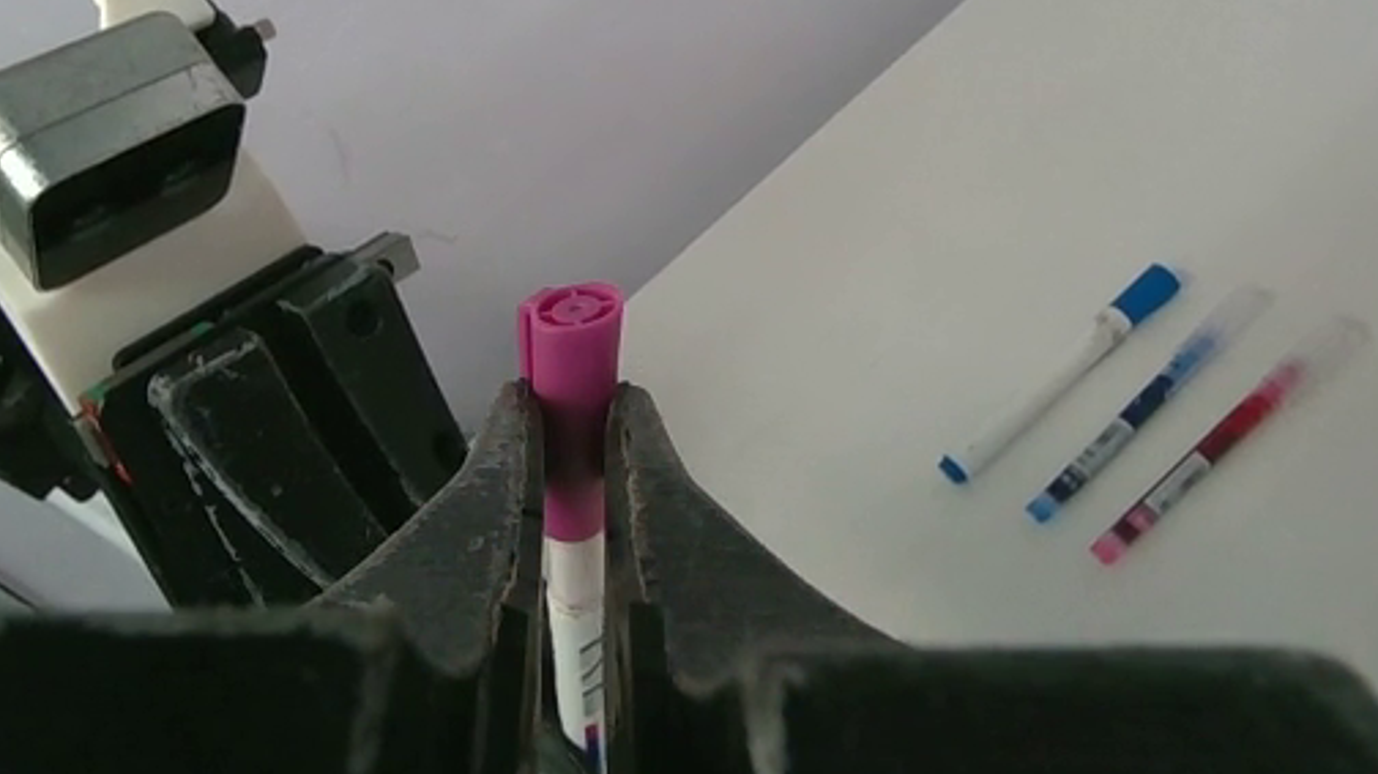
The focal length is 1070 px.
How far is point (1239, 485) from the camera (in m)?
0.420
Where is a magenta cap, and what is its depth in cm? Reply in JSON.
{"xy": [570, 326], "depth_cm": 13.1}
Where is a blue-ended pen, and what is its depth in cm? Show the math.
Location: (1245, 304)
Opposite edges: (1033, 516), (1261, 288)
Size in pixels = sqrt((1261 - 1033)^2 + (516 - 288)^2) = 322 px
Real size ≈ 14.9 cm
Distance = focal length * real size / size in pixels = 1070 * 14.9 / 322 = 49.5 cm
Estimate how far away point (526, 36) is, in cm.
79.8
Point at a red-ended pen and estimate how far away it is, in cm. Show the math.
Location: (1330, 348)
Opposite edges: (1094, 551), (1361, 320)
Size in pixels = sqrt((1361 - 1094)^2 + (551 - 320)^2) = 353 px
Real size ≈ 14.8 cm
Distance = focal length * real size / size in pixels = 1070 * 14.8 / 353 = 44.9 cm
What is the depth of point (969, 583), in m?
0.462
